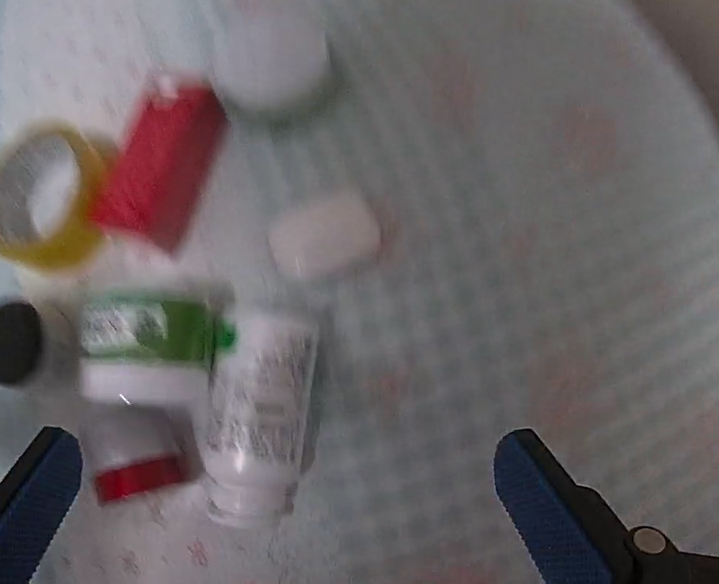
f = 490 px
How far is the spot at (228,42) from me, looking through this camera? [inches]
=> 10.2
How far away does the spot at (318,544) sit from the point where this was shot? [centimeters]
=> 23.7
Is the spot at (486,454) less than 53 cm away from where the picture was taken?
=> yes
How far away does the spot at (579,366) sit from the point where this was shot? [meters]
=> 0.251
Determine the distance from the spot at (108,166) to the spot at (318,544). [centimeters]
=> 25.4
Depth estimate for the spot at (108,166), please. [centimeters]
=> 26.8
